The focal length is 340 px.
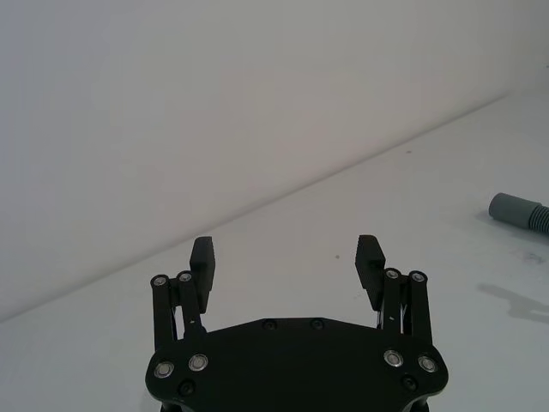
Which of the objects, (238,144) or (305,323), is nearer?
(305,323)

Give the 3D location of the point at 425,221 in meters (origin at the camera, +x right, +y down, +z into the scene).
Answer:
(0.194, 0.018, 0.430)

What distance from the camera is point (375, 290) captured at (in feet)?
0.484

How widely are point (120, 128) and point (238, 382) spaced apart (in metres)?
0.358

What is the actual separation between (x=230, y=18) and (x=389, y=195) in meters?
0.321

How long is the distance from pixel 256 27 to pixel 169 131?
0.177m

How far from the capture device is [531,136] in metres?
0.535

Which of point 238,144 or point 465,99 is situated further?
point 465,99

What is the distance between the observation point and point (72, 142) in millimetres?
361

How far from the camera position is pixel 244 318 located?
36.0 cm

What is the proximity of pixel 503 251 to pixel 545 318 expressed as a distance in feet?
0.299

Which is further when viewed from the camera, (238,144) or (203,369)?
(238,144)

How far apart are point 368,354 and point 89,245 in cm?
41.5

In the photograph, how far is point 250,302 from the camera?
38.0cm

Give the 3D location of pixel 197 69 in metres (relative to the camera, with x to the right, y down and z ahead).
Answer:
(-0.093, -0.168, 0.410)

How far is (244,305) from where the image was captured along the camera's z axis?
0.378m

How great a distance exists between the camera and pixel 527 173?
0.452 metres

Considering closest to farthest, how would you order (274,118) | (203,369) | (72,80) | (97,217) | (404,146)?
(203,369) < (72,80) < (97,217) < (274,118) < (404,146)

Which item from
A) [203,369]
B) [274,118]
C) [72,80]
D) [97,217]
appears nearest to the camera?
[203,369]

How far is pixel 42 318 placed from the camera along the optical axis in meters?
0.422

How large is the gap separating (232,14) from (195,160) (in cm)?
18.7

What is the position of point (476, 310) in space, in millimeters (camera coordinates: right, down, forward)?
(183, 93, 302)

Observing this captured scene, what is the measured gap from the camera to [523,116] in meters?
0.602
